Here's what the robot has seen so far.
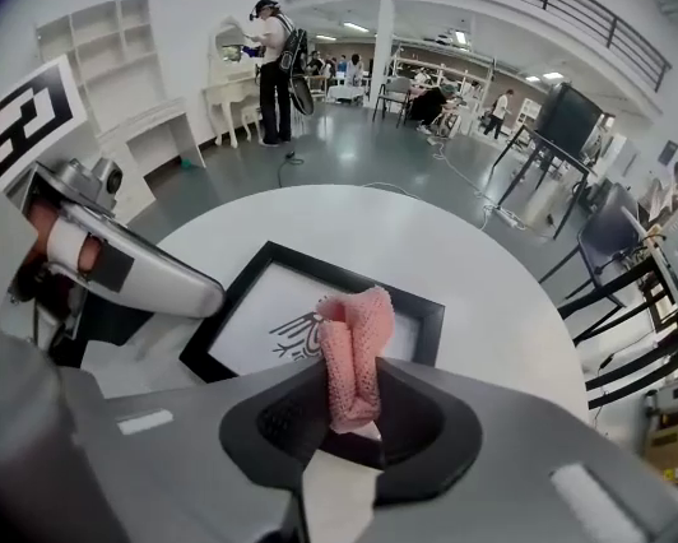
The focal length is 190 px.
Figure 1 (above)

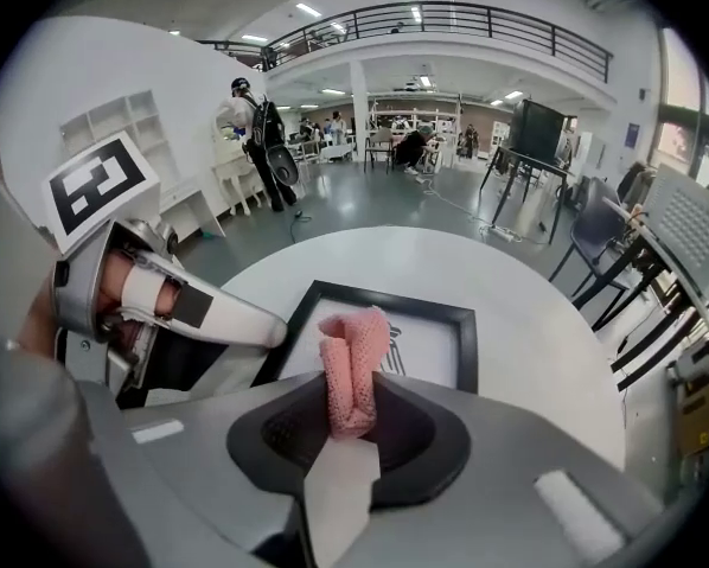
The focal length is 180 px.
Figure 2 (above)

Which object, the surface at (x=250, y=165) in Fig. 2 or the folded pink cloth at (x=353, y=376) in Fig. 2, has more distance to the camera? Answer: Probably the surface at (x=250, y=165) in Fig. 2.
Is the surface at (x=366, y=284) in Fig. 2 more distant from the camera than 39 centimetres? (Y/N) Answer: N
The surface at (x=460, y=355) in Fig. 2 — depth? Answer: Depth: 12.5 centimetres.
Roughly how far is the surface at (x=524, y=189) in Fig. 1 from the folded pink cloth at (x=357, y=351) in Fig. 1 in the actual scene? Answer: Close to 295.9 centimetres.
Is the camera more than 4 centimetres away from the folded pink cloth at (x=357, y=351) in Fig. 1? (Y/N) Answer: Y
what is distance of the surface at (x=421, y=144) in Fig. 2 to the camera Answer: 252.9 centimetres.
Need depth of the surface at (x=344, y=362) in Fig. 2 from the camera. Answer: Around 8.3 centimetres.
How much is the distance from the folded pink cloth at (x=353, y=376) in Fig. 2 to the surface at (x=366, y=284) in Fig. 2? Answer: Best guess: 12.0 centimetres.
